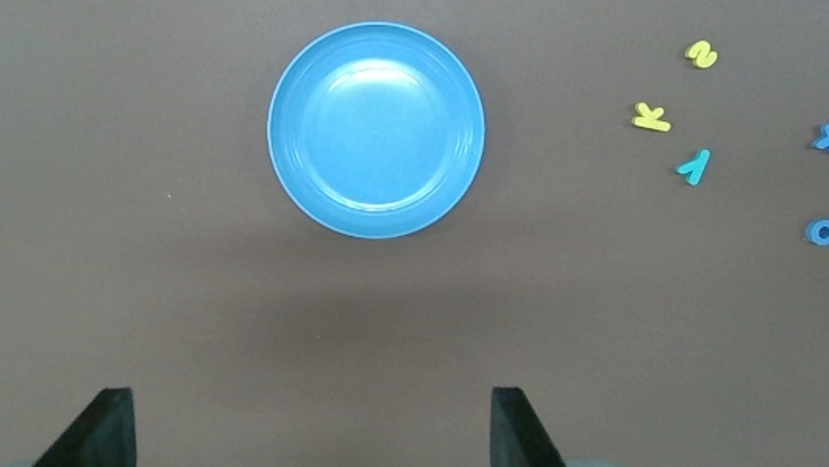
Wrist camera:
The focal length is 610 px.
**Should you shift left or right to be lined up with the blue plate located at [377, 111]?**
Right

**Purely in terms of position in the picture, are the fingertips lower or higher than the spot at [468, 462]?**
Higher

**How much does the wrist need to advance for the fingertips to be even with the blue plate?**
About 0.411 metres

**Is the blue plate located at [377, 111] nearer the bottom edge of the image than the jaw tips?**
No

